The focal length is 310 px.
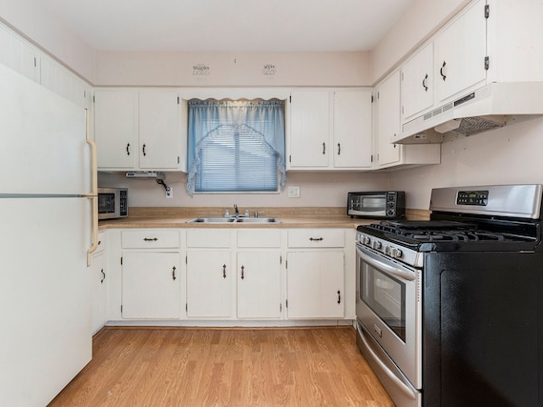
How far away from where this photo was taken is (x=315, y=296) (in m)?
2.53

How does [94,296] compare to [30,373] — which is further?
[94,296]

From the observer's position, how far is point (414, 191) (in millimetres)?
2689

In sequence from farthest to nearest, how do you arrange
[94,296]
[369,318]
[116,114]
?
[116,114]
[94,296]
[369,318]

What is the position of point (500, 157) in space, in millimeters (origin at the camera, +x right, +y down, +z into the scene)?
(1252, -251, 1728)

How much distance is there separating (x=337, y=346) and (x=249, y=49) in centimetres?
256

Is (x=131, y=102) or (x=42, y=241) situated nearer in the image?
(x=42, y=241)

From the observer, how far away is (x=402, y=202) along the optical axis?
8.76 ft

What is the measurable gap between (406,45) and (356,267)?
5.34ft

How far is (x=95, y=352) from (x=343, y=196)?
2479mm

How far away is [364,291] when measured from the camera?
2119 millimetres

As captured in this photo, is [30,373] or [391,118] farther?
[391,118]

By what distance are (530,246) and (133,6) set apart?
107 inches

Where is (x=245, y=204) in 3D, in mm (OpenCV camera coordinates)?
(-261, 10, 3146)

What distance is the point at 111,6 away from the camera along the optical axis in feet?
6.98

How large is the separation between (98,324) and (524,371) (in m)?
2.68

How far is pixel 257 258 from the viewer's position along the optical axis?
2502 millimetres

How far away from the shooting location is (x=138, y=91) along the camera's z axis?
2793 millimetres

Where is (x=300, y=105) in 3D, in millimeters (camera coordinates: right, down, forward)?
(261, -897, 2844)

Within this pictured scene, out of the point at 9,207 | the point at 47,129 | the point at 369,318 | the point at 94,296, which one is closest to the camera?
the point at 9,207

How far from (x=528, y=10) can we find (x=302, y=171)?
186 centimetres

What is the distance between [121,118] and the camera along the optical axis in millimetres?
2792

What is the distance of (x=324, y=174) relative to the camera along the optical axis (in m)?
3.16
